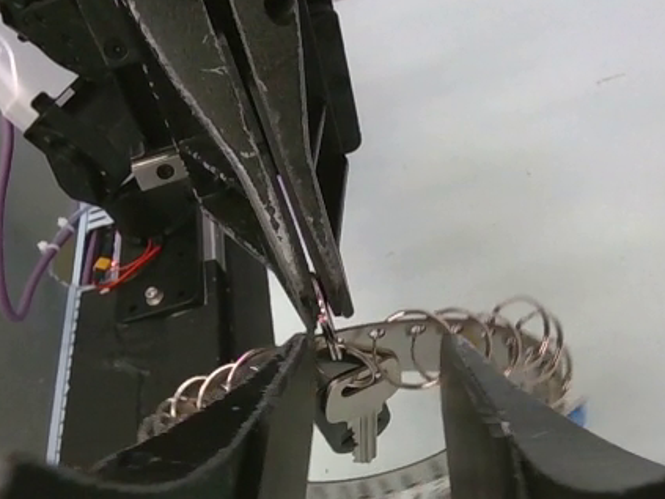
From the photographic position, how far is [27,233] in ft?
1.945

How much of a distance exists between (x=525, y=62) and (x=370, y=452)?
1.499 ft

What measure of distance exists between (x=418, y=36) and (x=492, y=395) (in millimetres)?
570

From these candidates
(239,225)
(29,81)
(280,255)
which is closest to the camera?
(280,255)

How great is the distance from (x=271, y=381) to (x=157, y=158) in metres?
0.360

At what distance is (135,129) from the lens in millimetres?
440

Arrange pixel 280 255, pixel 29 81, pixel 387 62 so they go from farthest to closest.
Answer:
1. pixel 387 62
2. pixel 29 81
3. pixel 280 255

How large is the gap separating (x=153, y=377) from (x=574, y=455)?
414 millimetres

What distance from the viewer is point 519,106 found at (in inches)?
20.48

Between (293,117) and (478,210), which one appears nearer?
(293,117)

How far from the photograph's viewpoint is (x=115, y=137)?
1.413 ft

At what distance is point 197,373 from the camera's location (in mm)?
442

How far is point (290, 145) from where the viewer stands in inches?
6.31

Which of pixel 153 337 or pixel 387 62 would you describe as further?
pixel 387 62

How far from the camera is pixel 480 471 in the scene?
0.087 m

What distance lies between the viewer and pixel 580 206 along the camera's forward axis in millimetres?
442

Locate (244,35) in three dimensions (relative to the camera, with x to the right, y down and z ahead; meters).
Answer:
(-0.022, -0.055, 0.162)

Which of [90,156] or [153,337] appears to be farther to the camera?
[153,337]

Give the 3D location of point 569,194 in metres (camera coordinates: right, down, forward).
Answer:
(0.179, -0.042, 0.452)

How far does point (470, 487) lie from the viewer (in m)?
0.096

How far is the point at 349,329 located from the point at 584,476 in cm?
10.5

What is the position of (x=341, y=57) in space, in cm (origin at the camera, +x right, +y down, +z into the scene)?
(0.3, -6.4, 21.0)

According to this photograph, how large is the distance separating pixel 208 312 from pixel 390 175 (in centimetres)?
18.3
